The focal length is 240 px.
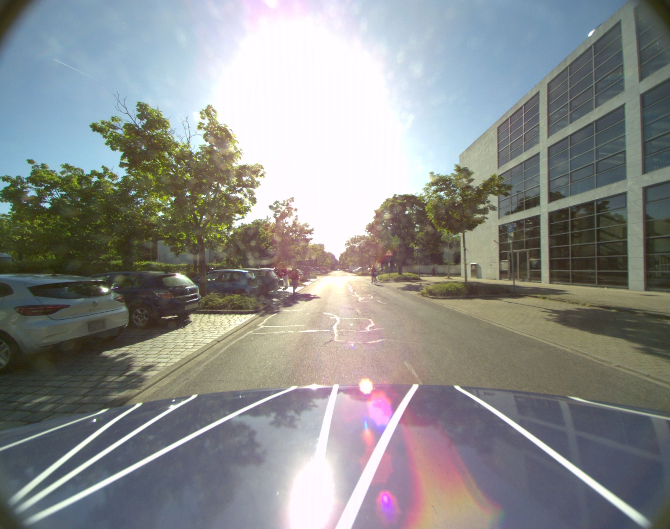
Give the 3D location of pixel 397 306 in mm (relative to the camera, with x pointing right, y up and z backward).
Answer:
(2609, -1675, -9969)

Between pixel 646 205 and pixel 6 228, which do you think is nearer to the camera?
pixel 646 205

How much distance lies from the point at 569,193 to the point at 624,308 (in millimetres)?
11207

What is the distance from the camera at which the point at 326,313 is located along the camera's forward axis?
28.0 feet

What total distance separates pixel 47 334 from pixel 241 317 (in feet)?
14.9

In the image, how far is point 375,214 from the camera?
25.3 metres

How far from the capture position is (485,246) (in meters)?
24.6

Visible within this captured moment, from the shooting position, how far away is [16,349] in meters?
3.36

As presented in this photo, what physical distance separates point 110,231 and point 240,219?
10779 mm

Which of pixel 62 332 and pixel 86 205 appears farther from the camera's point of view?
pixel 86 205

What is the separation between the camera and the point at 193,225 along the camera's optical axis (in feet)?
28.6

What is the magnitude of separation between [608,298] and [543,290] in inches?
131

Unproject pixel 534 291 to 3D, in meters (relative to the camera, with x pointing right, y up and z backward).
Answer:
(11.51, -1.41, -13.69)

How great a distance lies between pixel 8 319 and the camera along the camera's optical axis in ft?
11.1

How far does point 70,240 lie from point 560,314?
138 ft

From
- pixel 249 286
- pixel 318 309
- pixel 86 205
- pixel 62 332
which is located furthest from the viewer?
pixel 86 205

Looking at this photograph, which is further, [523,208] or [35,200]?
[523,208]

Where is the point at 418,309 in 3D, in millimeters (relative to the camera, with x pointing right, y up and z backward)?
(3231, -1683, -9293)

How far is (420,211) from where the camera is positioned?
23.3m

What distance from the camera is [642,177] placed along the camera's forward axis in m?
11.9

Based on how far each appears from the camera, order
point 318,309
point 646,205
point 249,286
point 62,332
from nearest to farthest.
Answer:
1. point 62,332
2. point 318,309
3. point 249,286
4. point 646,205

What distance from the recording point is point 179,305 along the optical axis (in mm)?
6360

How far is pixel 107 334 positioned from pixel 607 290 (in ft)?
71.3
